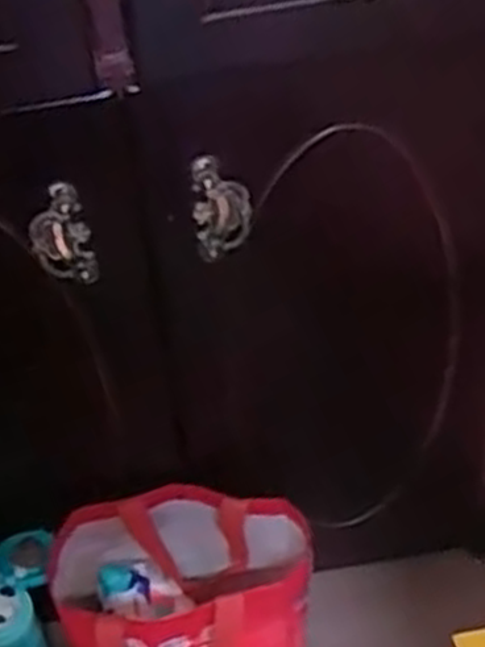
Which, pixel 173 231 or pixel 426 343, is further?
pixel 426 343

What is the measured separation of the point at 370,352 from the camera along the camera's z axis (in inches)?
34.00

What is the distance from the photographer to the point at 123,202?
70.3 cm

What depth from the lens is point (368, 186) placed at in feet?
2.351

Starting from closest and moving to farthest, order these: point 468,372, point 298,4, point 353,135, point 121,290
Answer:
point 298,4 < point 353,135 < point 121,290 < point 468,372

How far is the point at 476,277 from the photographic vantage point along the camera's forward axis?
0.802 metres

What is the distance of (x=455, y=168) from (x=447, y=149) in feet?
0.070

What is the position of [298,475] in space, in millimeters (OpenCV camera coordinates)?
(54, 147, 961)

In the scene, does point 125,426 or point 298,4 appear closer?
point 298,4

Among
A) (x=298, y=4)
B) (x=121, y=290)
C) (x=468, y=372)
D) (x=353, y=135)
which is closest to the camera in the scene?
(x=298, y=4)

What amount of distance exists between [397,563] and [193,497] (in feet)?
0.880

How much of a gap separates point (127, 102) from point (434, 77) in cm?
19.8

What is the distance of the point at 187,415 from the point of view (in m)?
0.912

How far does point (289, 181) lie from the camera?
2.318 ft

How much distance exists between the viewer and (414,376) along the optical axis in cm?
88.2

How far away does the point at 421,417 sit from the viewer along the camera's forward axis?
2.995 feet

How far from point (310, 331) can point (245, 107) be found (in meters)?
0.247

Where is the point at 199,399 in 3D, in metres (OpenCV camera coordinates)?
(-0.039, 0.070, 0.899)

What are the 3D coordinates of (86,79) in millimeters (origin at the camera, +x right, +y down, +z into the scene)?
(-97, -151, 616)

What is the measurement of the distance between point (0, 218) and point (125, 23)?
16.9 centimetres

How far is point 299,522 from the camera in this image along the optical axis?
0.894 m

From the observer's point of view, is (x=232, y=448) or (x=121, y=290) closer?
(x=121, y=290)

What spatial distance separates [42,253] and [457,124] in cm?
29.7
